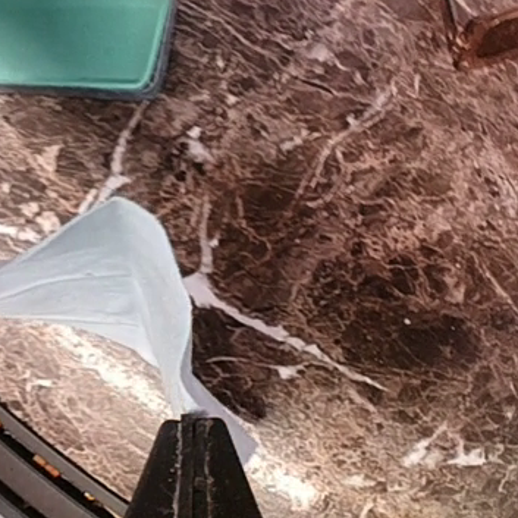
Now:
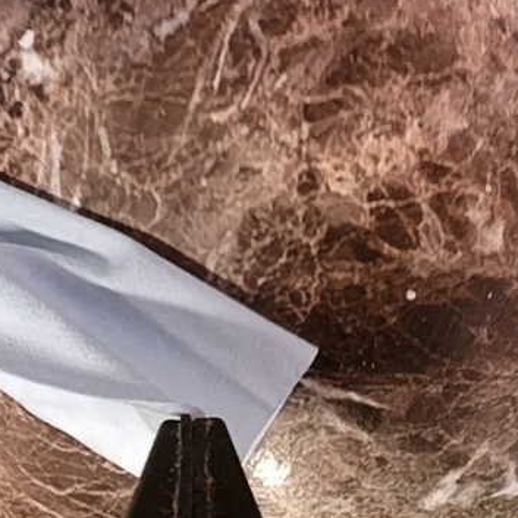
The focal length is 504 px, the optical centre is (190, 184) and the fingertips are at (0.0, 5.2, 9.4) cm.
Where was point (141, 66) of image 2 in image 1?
[269, 166]
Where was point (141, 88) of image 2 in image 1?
[267, 179]
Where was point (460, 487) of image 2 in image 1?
[427, 453]
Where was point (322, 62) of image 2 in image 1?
[374, 181]
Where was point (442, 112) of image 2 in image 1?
[437, 219]
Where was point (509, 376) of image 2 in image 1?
[461, 380]
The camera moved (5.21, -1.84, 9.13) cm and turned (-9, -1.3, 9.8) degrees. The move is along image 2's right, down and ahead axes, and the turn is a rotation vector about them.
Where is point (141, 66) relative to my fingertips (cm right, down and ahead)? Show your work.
In image 1: (269, 166)
Lens distortion: small
Corrected for the turn = (269, 166) rotated by (9, 1.3, -9.8) degrees = (271, 71)
Disparity in x = 271 - 141 = 130 px
Pixels from centre = 271 - 190 = 81 px
Depth = (focal length × move right - pixels from centre × move ahead) / disparity = (504 × 5.21 - 81 × 9.13) / 130 = (2625.84 - 739.53) / 130 = 1886.31 / 130 = 14.5 cm
Right of the camera = (x - centre x) × depth / focal length = (141 - 190) × 14.5 / 504 = -1.4 cm
Down from the camera = (y - centre y) × depth / focal length = (66 - 184) × 14.5 / 504 = -3.4 cm
Offset = (right, down, depth) - fingertips = (-1.4, -3.4, 14.5) - (0.0, 5.2, 9.4) = (-1.4, -8.6, 5.1) cm
Is that point where the fingertips would close? no
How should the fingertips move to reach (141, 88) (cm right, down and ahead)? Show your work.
In image 1: (267, 179)
Lens distortion: small
Corrected for the turn = (267, 179) rotated by (9, 1.3, -9.8) degrees = (271, 85)
Disparity in x = 271 - 141 = 130 px
Pixels from centre = 271 - 190 = 81 px
Depth = (focal length × move right - pixels from centre × move ahead) / disparity = (504 × 5.21 - 81 × 9.13) / 130 = (2625.84 - 739.53) / 130 = 1886.31 / 130 = 14.5 cm
Right of the camera = (x - centre x) × depth / focal length = (141 - 190) × 14.5 / 504 = -1.4 cm
Down from the camera = (y - centre y) × depth / focal length = (88 - 184) × 14.5 / 504 = -2.8 cm
Offset = (right, down, depth) - fingertips = (-1.4, -2.8, 14.5) - (0.0, 5.2, 9.4) = (-1.4, -8.0, 5.1) cm
Is that point where the fingertips would close? no
